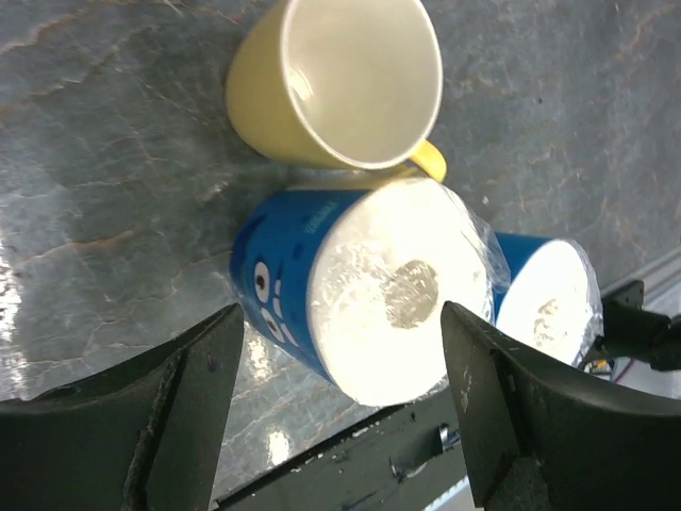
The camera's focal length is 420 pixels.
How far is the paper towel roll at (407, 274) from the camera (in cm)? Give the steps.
True span ~ 10.5 cm
Endpoints: (331, 376), (462, 203)
Span in the image = sqrt((462 - 331)**2 + (376 - 203)**2) = 217 px
Distance = focal length * true span / span in the image = 420 * 10.5 / 217 = 20.3 cm
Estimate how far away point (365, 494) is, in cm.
34.4
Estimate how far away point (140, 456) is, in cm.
7.4
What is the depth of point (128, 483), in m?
0.070
